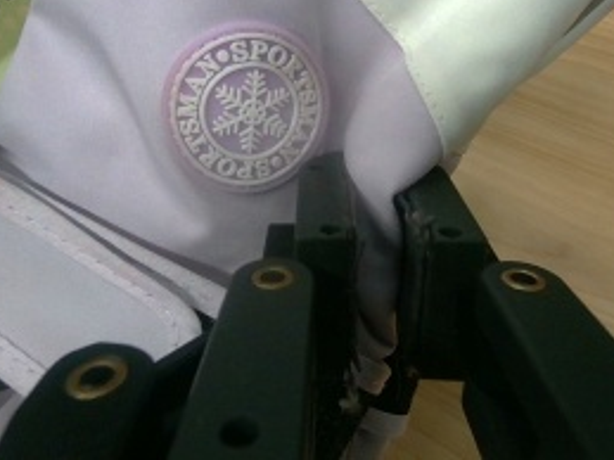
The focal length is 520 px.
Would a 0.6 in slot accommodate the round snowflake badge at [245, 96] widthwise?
No
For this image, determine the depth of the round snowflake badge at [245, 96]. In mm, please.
95
